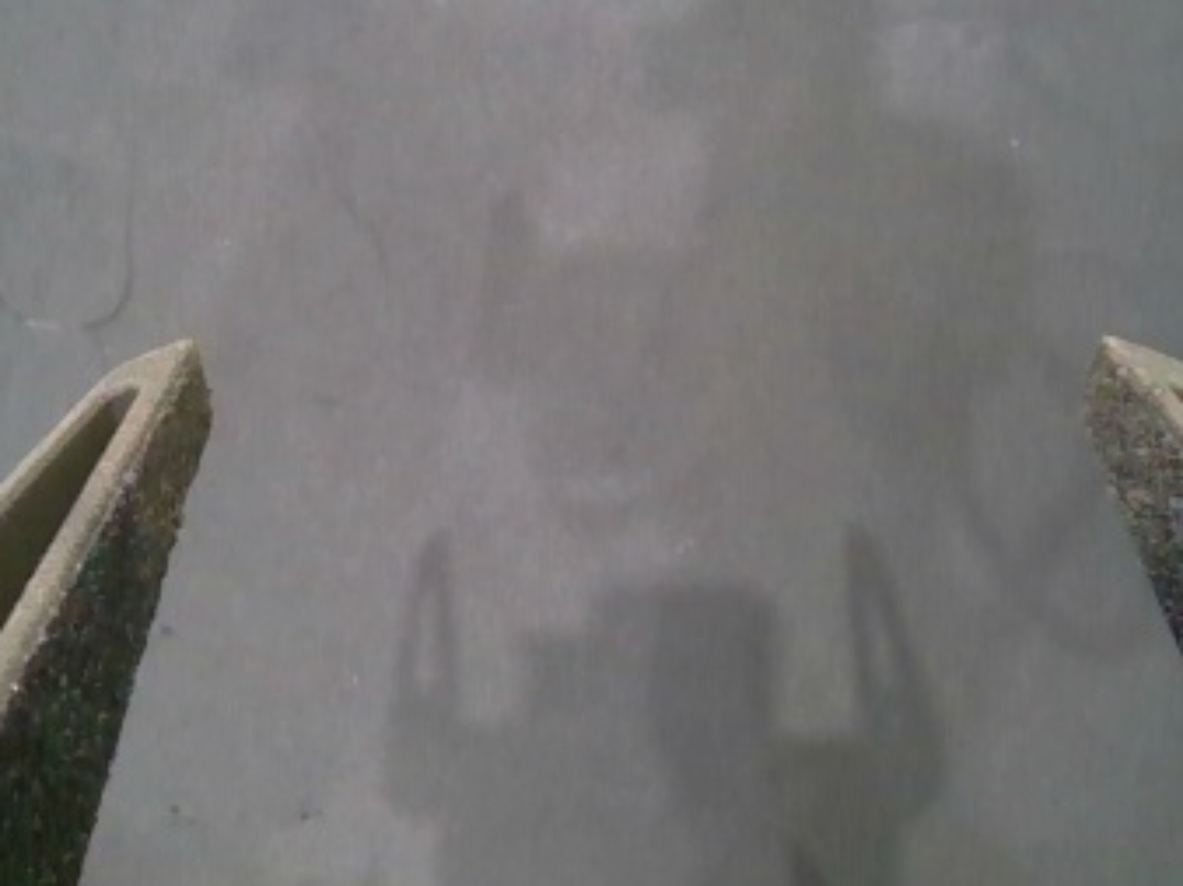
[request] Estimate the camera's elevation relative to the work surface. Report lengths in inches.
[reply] 11.3
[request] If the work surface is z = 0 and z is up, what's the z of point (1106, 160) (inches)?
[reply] 0.0
